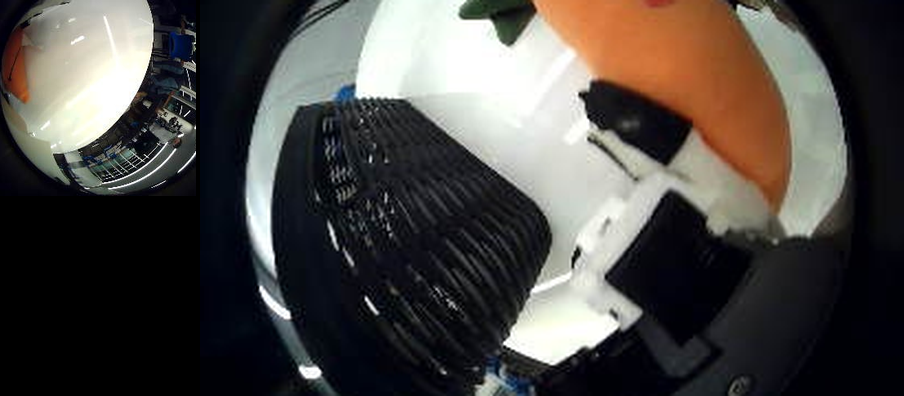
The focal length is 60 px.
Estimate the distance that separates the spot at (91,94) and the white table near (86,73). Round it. 0.05 meters
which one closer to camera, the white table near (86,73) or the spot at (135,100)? the white table near (86,73)
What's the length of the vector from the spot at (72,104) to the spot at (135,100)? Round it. 1.10 meters
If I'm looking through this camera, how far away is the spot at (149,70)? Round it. 1.36 meters
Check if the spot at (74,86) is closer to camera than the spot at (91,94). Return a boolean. true
